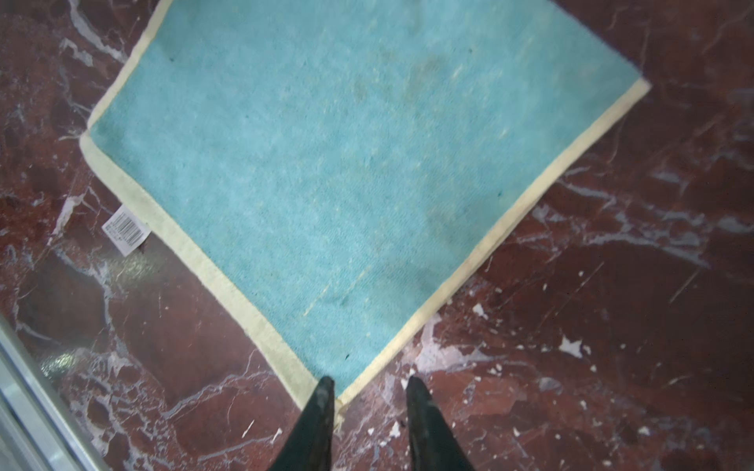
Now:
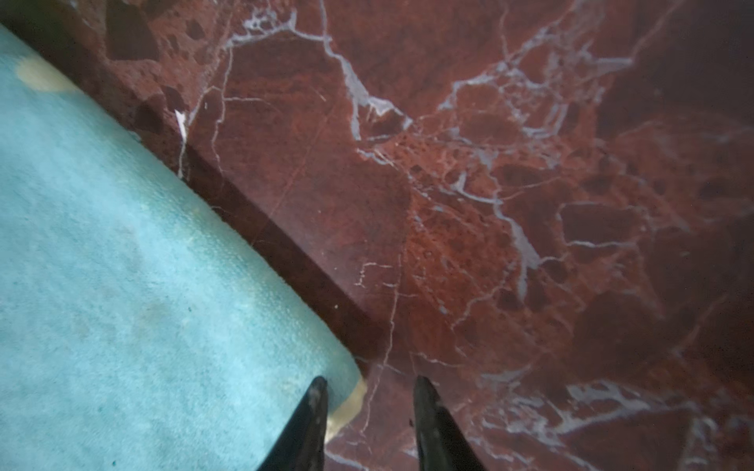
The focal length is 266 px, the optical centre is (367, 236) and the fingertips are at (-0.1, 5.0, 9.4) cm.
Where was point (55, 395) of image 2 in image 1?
[332, 154]
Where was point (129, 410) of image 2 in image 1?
[397, 155]
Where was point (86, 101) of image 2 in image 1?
out of view
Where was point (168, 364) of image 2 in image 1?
[440, 108]
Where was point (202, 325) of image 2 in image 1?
[481, 63]
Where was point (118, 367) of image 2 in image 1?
[391, 120]
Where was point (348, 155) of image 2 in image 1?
out of view
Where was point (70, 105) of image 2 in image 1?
out of view
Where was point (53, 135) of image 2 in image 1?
out of view
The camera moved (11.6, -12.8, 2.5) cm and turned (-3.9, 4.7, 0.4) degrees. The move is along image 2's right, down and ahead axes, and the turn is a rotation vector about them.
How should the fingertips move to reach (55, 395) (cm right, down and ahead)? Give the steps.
Same point in image 1: (332, 154)
Lens distortion: small
With the camera's turn undone = (332, 154) rotated by (3.9, -4.7, -0.4) degrees = (308, 133)
Shift in y = 133 - 395 = -262 px
Pixels from centre = 133 - 236 = -103 px
Depth = (focal length × move down - pixels from centre × move ahead) / shift = (266 × (-12.8) - (-103) × 2.5) / (-262) = (-3404.8 - (-257.5)) / (-262) = -3147.3 / (-262) = 12.0 cm
Right of the camera ≈ -14.1 cm
Down from the camera ≈ 6.7 cm
Offset = (right, down, depth) - fingertips = (-14.1, 6.7, 12.0) - (-0.1, 5.0, 9.4) = (-14.0, 1.7, 2.6) cm
If I closed now, would that point be between the fingertips? no
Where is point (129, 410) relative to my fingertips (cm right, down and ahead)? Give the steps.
Same point in image 1: (397, 155)
Lens distortion: small
With the camera's turn undone = (397, 155) rotated by (3.9, -4.7, -0.4) degrees = (375, 135)
Shift in y = 135 - 410 = -275 px
Pixels from centre = 135 - 236 = -101 px
Depth = (focal length × move down - pixels from centre × move ahead) / shift = (266 × (-12.8) - (-101) × 2.5) / (-275) = (-3404.8 - (-252.5)) / (-275) = -3152.3 / (-275) = 11.5 cm
Right of the camera ≈ -10.3 cm
Down from the camera ≈ 7.0 cm
Offset = (right, down, depth) - fingertips = (-10.3, 7.0, 11.5) - (-0.1, 5.0, 9.4) = (-10.2, 2.0, 2.1) cm
If I closed now, would that point be between the fingertips? no
